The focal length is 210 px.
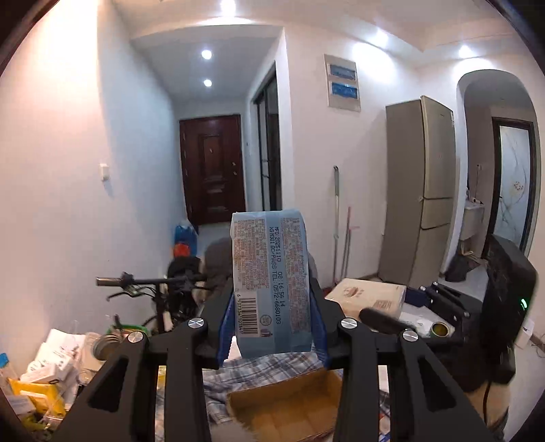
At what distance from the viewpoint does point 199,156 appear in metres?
3.693

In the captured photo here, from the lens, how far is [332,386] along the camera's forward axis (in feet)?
1.061

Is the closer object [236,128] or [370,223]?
[370,223]

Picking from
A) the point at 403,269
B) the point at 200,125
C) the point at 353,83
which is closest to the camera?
the point at 353,83

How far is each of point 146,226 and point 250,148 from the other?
7.198ft

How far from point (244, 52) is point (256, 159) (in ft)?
5.771

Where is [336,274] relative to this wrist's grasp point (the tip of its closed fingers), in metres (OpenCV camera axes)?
(0.562, 0.354, 1.609)

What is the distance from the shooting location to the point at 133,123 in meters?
1.315

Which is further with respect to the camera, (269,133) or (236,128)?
(236,128)

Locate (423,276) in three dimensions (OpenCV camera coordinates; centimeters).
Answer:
(143.4, 44.2, 156.6)

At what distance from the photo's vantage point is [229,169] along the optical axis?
3923 millimetres

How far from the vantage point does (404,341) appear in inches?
2.35

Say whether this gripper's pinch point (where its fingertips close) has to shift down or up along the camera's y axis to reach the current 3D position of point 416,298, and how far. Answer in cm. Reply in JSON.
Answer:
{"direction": "down", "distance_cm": 3.9}

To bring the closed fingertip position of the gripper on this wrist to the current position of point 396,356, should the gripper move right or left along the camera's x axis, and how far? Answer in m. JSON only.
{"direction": "right", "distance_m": 0.047}

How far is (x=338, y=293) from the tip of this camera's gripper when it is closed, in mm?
103

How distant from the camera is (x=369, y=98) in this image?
1433mm

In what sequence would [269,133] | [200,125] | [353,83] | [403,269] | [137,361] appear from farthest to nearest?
[200,125] > [269,133] > [403,269] > [353,83] > [137,361]

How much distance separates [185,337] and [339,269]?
5.894 ft

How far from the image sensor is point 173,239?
2.679m

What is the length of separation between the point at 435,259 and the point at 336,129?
150.6cm

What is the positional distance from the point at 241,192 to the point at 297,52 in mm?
3113

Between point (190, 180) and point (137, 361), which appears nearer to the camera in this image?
point (137, 361)

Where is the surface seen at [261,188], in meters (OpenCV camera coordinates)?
(-0.176, -0.650, 3.267)

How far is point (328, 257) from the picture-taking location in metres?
1.763

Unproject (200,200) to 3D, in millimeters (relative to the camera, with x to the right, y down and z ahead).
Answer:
(-1430, -573, 3961)

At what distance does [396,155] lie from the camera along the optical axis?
5.021 ft

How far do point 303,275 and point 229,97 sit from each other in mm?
3997
